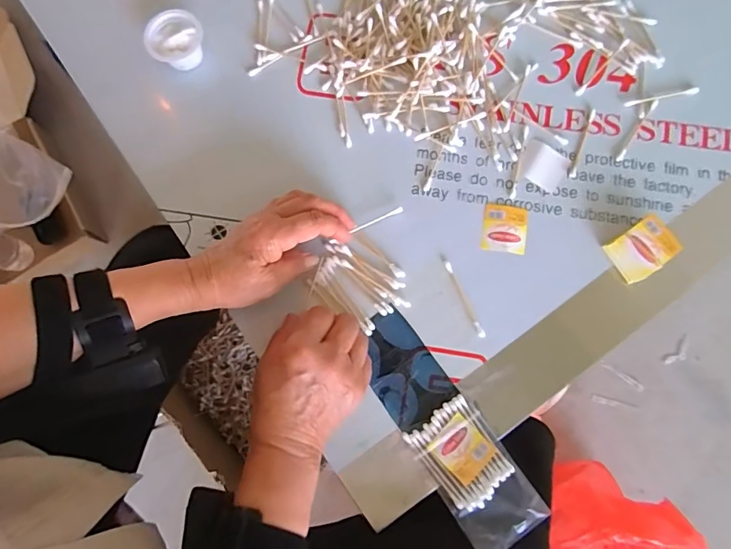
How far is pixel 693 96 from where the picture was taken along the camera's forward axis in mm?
445

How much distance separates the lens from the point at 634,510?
57.2cm

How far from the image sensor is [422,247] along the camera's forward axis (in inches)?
16.65

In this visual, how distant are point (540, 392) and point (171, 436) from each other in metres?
0.700

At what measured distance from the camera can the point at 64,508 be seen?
293mm

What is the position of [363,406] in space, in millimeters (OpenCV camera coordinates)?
(-2, 115, 404)

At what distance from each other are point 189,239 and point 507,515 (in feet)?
1.183

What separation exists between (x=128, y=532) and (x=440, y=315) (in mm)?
283

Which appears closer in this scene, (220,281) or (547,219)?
(220,281)

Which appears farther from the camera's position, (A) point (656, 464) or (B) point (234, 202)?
(A) point (656, 464)

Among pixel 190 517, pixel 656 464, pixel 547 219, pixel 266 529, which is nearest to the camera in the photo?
pixel 266 529

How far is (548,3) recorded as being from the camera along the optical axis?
0.462m

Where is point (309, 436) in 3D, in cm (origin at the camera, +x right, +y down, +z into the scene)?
(-4.2, 12.0, 34.5)

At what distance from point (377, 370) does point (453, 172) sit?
197mm

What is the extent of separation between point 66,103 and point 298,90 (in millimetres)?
753

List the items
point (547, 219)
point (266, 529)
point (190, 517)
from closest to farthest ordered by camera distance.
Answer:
1. point (266, 529)
2. point (190, 517)
3. point (547, 219)

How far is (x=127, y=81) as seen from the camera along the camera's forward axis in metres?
0.469

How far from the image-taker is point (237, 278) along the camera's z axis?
1.176ft

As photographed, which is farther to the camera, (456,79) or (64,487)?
(456,79)

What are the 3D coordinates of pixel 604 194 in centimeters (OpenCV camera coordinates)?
(22.2, -7.4, 43.2)

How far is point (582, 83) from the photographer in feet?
1.476

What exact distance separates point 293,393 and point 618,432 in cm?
71.8

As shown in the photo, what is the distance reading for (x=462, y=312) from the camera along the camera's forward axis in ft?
1.358
